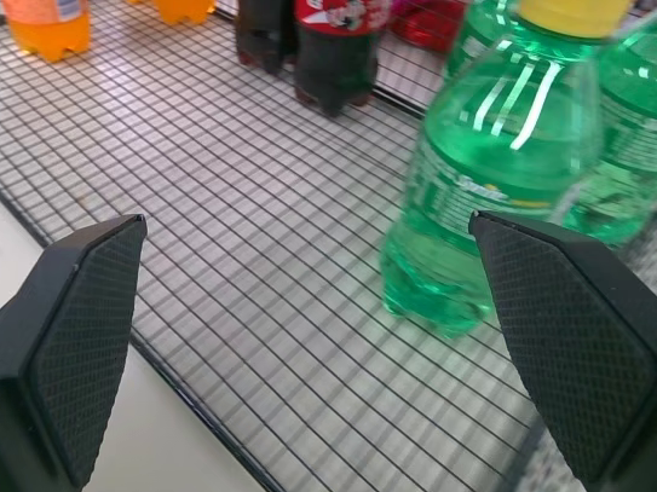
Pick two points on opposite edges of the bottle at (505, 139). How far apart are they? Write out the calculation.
Real size: about 5.9 cm
Edges: (436, 98), (579, 184)
Size in pixels = sqrt((579 - 436)^2 + (184 - 98)^2) = 167 px
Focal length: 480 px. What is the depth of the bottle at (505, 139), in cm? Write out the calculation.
Depth = focal length * real size / size in pixels = 480 * 5.9 / 167 = 17.0 cm
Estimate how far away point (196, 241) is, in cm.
27.1
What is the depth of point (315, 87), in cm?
34.6
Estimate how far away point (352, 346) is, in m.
0.23
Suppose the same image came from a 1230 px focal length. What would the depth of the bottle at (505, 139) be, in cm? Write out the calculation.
Depth = focal length * real size / size in pixels = 1230 * 5.9 / 167 = 43.5 cm
